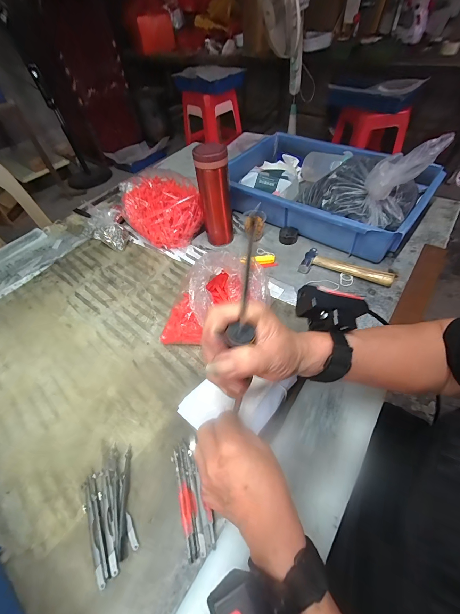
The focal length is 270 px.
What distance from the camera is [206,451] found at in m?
0.252

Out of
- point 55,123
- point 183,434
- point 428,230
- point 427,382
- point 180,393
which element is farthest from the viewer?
point 55,123

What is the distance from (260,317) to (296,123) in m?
2.441

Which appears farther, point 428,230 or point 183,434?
point 428,230

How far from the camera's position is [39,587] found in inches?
10.46

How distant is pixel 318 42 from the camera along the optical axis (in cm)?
188.4

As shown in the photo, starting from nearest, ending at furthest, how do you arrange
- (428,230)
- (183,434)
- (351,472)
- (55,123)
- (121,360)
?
(351,472) → (183,434) → (121,360) → (428,230) → (55,123)

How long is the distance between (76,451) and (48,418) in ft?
0.233

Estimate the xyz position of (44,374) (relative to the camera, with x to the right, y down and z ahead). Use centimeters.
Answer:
(-29.2, 10.6, 41.9)

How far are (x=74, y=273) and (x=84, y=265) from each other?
27mm

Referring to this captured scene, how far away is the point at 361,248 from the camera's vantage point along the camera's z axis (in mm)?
500

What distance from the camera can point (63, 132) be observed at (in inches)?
84.16

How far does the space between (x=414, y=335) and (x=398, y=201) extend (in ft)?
0.959

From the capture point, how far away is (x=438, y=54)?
1.503 meters

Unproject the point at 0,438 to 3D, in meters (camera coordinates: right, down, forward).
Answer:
(-0.311, 0.178, 0.360)

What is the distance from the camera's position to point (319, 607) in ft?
0.607

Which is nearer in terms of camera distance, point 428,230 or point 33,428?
point 33,428

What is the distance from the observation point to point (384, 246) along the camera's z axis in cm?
48.8

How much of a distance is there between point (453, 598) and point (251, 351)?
0.192 meters

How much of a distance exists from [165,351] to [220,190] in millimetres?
312

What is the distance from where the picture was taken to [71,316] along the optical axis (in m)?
0.482

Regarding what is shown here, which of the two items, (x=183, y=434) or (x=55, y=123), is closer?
(x=183, y=434)

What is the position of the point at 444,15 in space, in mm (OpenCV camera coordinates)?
(1288, -1747, 1594)
